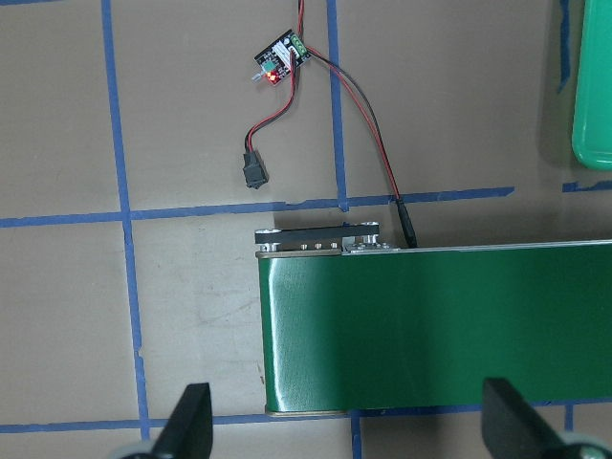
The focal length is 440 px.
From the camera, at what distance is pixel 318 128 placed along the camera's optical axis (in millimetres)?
475

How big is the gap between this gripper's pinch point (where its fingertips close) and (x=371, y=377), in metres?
0.276

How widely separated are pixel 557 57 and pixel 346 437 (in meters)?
0.470

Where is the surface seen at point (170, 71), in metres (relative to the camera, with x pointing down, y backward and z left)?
(-0.171, -0.473, 0.147)

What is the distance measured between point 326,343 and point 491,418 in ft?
0.944

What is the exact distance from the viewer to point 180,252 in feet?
1.604

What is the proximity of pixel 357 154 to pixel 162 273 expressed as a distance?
25.1 cm

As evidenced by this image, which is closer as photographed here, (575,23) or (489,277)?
(489,277)

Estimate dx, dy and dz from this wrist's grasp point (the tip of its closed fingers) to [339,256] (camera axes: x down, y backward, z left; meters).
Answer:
(-0.034, -0.252, -0.017)

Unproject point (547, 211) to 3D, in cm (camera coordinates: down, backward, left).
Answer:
(-2.1, -47.7, -25.7)

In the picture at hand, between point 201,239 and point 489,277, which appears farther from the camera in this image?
point 201,239

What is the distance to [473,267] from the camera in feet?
1.349

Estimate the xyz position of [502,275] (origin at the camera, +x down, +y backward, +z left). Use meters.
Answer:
(0.041, -0.412, -0.180)

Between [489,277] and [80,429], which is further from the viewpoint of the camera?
[80,429]

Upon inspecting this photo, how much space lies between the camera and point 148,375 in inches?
19.71

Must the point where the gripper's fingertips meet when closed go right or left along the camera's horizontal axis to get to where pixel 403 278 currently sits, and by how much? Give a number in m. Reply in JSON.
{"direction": "right", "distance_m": 0.075}

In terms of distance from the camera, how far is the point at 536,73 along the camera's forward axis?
1.528 feet

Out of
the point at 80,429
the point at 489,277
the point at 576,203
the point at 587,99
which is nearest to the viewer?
the point at 489,277

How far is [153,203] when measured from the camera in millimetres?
485

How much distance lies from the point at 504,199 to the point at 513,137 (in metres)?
0.066

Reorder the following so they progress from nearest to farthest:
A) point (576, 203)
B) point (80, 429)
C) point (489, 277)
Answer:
point (489, 277)
point (576, 203)
point (80, 429)

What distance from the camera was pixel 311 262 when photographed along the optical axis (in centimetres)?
41.3

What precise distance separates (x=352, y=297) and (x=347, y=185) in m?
0.128

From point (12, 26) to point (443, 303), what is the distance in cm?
53.1

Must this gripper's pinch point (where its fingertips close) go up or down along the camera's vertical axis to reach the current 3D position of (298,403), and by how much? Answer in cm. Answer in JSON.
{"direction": "down", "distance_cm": 10.6}

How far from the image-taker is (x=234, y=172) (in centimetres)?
48.0

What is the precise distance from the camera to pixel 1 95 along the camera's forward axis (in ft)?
1.571
